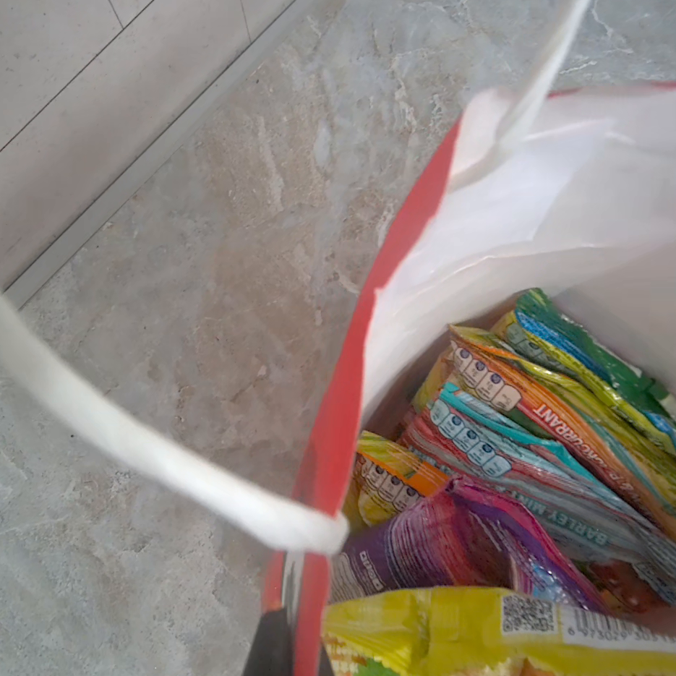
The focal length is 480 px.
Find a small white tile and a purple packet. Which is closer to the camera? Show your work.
Small white tile: pixel (185, 37), depth ≈ 37.7 cm
Purple packet: pixel (494, 544), depth ≈ 21.4 cm
Depths: 21.4 < 37.7
Closer: purple packet
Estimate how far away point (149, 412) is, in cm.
34.6
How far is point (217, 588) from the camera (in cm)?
31.9
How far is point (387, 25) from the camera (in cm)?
39.0
